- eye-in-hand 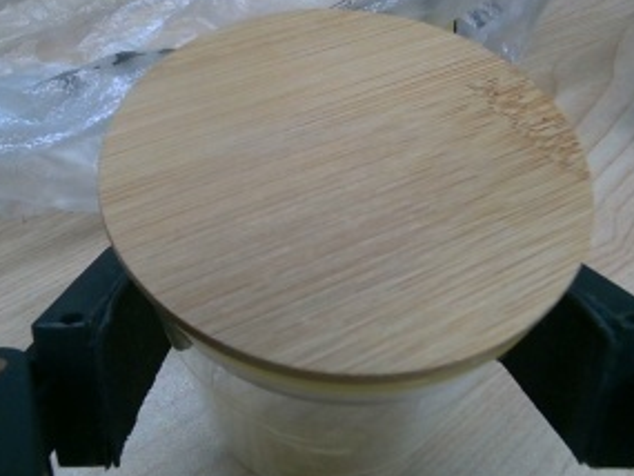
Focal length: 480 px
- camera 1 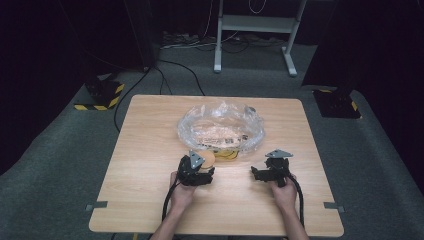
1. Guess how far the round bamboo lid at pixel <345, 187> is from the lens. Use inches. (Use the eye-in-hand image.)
~2.3 in.
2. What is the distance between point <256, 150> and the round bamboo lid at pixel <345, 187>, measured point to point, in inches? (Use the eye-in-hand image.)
~0.5 in.
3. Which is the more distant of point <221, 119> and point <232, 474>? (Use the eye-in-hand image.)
Point <232, 474>.
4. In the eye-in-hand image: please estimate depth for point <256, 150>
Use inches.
~2.4 in.
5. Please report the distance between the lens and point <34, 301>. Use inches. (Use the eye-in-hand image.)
~7.2 in.
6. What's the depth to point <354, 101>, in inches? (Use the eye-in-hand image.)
~2.7 in.
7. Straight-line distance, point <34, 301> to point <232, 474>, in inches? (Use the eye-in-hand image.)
~4.1 in.
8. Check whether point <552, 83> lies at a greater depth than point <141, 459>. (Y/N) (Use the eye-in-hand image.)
Y.
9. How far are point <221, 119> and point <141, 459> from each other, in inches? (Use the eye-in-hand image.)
~5.4 in.
